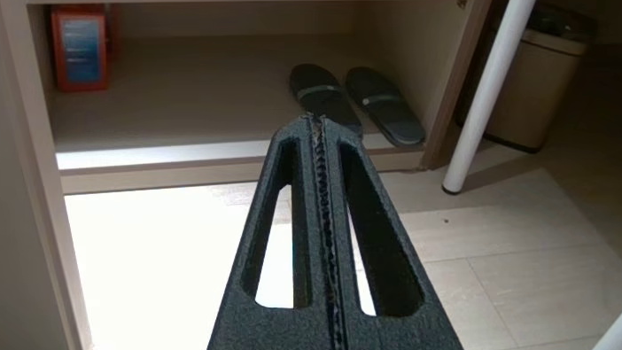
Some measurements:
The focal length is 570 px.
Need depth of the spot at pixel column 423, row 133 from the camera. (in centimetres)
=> Seen from the camera, the spot at pixel column 423, row 133 lies at a depth of 123.0 centimetres.
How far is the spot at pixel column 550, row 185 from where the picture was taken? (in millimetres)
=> The range from the camera to the spot at pixel column 550, row 185 is 1276 millimetres.
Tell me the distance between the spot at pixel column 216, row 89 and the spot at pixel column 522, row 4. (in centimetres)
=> Measured in 3D, the distance from the spot at pixel column 216, row 89 to the spot at pixel column 522, row 4 is 65.5 centimetres.
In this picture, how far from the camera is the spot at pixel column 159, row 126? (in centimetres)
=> The distance from the camera to the spot at pixel column 159, row 126 is 117.4 centimetres.
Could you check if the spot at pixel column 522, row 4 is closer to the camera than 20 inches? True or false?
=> False
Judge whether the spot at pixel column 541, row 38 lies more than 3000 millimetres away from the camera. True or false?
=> False
